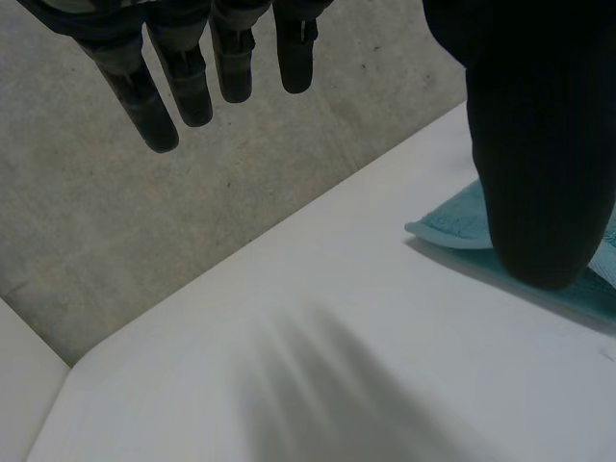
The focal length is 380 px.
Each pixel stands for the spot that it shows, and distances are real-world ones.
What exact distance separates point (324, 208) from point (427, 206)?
21.3cm

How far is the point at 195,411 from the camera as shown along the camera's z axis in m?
0.30

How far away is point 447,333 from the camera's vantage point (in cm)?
23.5

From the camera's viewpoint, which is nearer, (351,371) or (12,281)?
(351,371)

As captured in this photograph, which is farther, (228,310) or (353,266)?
(228,310)

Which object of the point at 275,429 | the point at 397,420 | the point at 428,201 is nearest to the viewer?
the point at 397,420

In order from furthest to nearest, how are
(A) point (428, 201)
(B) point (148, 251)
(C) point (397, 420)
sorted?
(B) point (148, 251) → (A) point (428, 201) → (C) point (397, 420)

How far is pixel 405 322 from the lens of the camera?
0.863 feet

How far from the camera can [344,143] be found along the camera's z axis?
0.67m

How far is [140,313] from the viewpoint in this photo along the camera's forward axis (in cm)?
60.4

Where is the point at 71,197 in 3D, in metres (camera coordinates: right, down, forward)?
(-0.344, -0.053, 0.543)

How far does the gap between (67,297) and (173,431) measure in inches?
15.01

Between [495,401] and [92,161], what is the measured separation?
0.57 m

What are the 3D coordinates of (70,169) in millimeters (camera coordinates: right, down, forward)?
(-341, -92, 537)

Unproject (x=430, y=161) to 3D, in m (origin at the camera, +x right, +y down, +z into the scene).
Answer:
(0.174, -0.104, 0.539)

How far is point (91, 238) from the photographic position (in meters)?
0.56

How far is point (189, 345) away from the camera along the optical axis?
0.42 m

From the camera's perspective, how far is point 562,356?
0.18m

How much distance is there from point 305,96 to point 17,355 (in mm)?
555

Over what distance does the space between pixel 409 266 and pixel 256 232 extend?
0.36m

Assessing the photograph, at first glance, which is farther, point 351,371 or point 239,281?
point 239,281

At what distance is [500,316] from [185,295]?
46.4 centimetres

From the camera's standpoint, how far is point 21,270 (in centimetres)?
53.9
